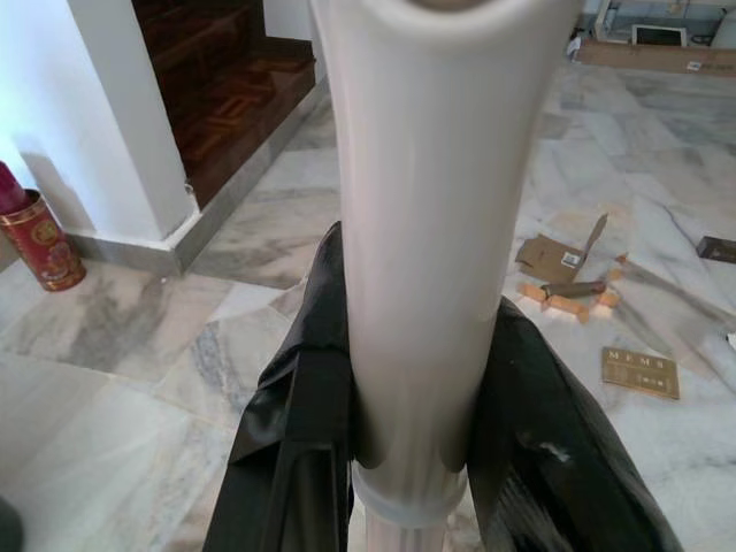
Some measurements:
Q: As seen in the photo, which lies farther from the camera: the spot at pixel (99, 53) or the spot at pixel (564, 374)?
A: The spot at pixel (99, 53)
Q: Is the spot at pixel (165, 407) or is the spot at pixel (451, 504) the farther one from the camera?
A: The spot at pixel (165, 407)
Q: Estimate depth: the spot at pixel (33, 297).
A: 1103 mm
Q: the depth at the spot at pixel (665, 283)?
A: 1134 mm
